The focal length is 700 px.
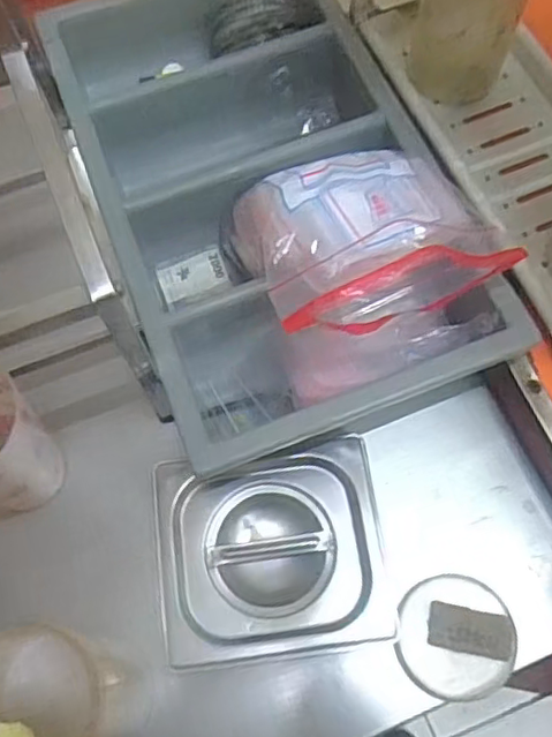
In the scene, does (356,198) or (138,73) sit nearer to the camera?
(356,198)

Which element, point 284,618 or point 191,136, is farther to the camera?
point 191,136

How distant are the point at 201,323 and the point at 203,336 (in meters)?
0.011

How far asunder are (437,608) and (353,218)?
0.999 feet

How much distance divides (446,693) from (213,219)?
46.8 cm

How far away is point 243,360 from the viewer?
1.993 ft

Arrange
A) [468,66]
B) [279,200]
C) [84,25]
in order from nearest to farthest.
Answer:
[279,200] → [468,66] → [84,25]

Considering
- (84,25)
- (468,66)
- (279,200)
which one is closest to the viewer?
(279,200)

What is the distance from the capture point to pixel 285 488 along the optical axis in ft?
1.920

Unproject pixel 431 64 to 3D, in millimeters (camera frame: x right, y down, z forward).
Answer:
(143, -280, 648)

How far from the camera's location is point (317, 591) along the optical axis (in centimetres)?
55.9

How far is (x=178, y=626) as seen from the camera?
1.782 feet

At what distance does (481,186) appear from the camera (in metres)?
0.644

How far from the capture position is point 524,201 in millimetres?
639

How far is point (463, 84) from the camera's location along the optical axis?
2.126 ft

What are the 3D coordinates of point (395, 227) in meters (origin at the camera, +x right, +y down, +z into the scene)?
(0.088, -0.104, 0.521)

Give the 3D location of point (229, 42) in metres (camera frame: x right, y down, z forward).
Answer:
(-0.046, -0.323, 0.694)

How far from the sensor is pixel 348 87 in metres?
0.704

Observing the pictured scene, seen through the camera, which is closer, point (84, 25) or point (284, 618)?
point (284, 618)

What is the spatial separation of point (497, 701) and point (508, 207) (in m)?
1.023

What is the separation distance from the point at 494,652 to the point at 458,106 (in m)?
0.478

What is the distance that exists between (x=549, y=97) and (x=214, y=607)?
21.70 inches

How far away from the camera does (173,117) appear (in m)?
0.691
